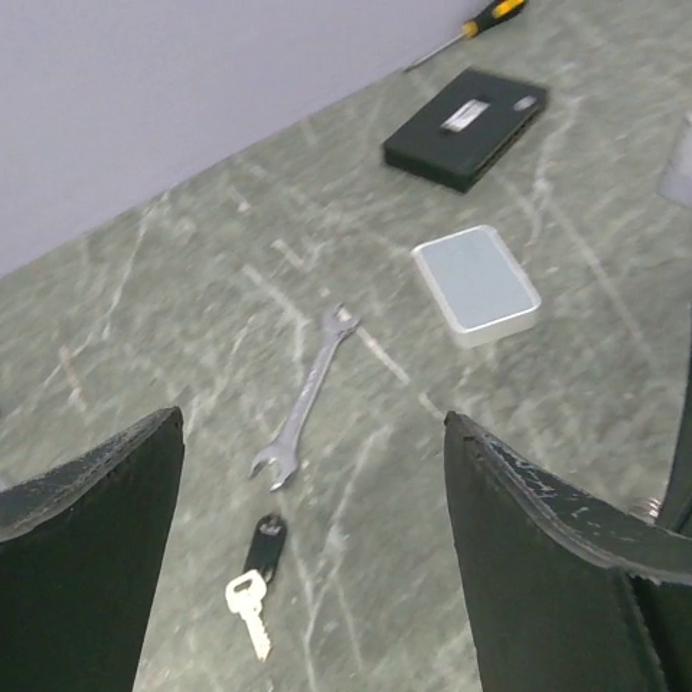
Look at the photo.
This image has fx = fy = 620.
Question: Would a rule saying the gripper must be to the right of the key near <247, 587>, in the camera's view, be satisfied? Answer in JSON.
Answer: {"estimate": "yes"}

Question: If the camera image were accidentally flipped horizontally twice, which side of the gripper would the key near <247, 587> be on, right or left? Answer in JSON.
Answer: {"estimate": "left"}

